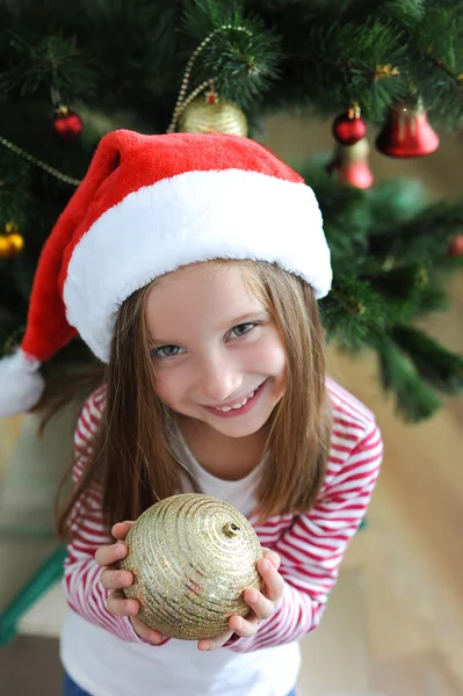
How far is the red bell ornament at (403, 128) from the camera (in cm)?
87.6
